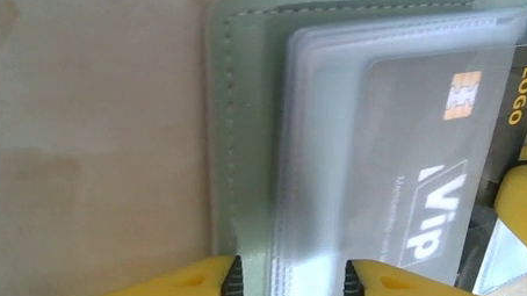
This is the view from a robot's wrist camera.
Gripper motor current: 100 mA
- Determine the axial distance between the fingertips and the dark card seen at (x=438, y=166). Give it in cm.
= 2.1
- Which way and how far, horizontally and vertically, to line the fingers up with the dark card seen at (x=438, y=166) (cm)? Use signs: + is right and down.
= (+3.3, -1.4)
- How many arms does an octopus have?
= An octopus has eight arms.
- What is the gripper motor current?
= 100 mA
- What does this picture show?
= It shows a close view of a grey card with "Vip" on it inside a clear sleeve of a pale green stitched holder.
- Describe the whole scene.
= A pale green stitched holder with clear plastic sleeves lies on a beige surface, and a grey card printed with "Vip" sits in one of the sleeves. Part of a dark item with yellow "LOGO" lettering shows at the right edge. Yellow and black parts, likely from the gripper, are visible along the bottom.
